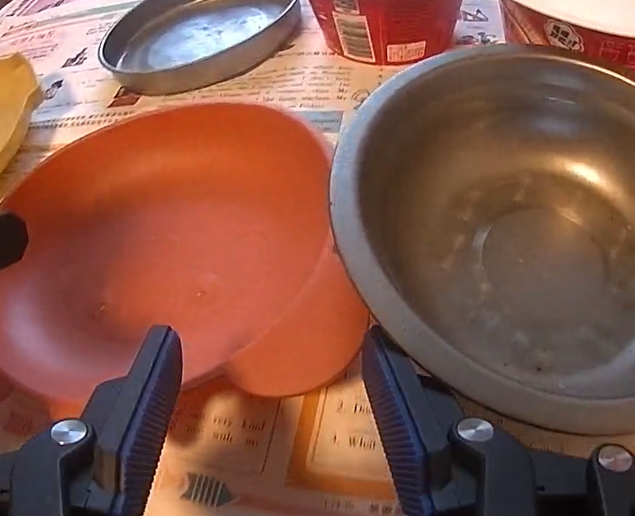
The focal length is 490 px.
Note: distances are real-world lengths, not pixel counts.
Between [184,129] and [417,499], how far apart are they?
0.173 meters

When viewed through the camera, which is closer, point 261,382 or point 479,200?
point 261,382

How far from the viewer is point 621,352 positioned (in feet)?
0.432

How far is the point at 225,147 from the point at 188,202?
0.028m

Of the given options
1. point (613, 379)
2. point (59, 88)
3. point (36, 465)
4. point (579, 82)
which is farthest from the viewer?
point (59, 88)

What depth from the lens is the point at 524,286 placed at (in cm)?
15.4

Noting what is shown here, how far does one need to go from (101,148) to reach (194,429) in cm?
12.9

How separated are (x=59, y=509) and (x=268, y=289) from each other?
112mm

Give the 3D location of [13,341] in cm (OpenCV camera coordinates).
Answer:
(-10.7, 3.3, 14.8)

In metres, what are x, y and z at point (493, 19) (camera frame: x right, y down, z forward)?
(0.108, -0.138, 0.251)

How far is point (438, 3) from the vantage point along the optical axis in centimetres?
20.0

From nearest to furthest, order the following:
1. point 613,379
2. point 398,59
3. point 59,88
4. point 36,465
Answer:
point 36,465 < point 613,379 < point 398,59 < point 59,88

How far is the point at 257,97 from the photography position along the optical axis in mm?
234

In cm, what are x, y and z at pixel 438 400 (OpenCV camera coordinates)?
(2.4, 2.8, 9.0)

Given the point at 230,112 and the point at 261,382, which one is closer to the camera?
the point at 261,382

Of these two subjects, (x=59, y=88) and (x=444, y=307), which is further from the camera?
(x=59, y=88)

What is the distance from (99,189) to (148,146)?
3.0 cm

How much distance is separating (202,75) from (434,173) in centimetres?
14.4

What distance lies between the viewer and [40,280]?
0.572ft

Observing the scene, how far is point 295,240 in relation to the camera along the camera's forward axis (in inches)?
6.66

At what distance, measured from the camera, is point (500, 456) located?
0.073 metres

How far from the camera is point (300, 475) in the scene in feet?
0.443

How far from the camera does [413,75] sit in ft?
0.527
